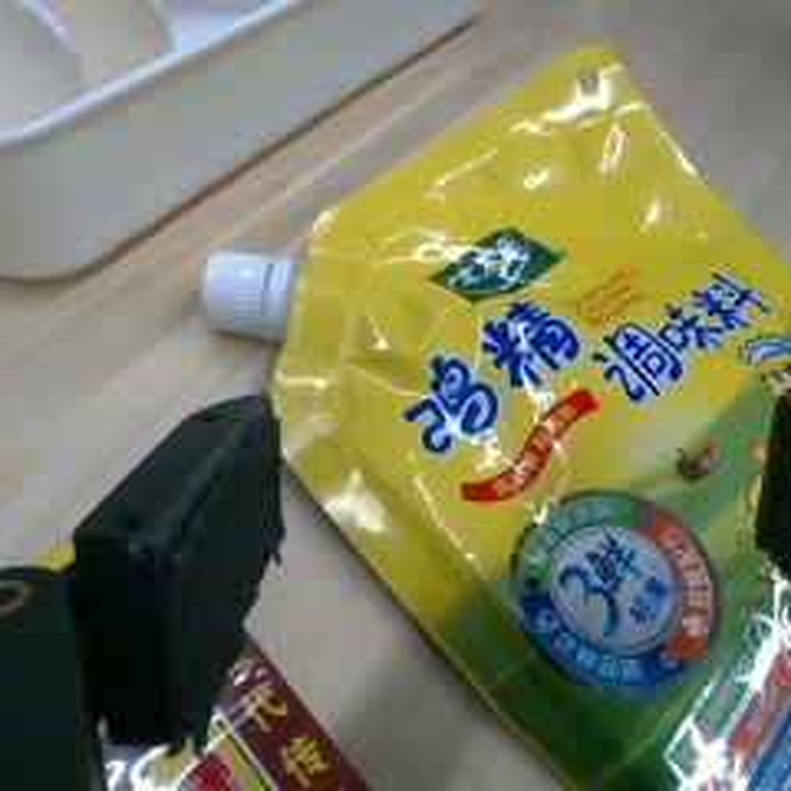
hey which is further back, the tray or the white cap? white cap
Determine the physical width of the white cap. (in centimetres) 2.1
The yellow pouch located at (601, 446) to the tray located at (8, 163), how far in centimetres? 13.9
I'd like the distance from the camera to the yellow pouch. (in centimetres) 16.2
